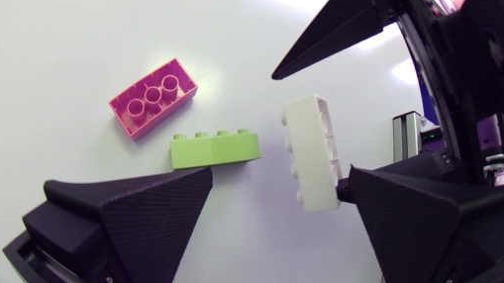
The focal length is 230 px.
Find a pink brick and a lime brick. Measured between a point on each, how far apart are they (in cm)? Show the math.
Pink brick: at (152, 98), depth ≈ 14.9 cm
Lime brick: at (215, 147), depth ≈ 14.6 cm
Gap across the image ≈ 6.2 cm
Depth gap = 14.9 - 14.6 = 0.3 cm
Distance = sqrt(gap across the image^2 + depth gap^2) = sqrt(6.2^2 + 0.3^2) = 6.2 cm
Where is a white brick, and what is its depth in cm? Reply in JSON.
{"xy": [311, 152], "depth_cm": 11.7}
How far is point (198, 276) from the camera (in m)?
0.136
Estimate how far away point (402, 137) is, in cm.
26.9
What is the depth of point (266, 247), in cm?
16.9
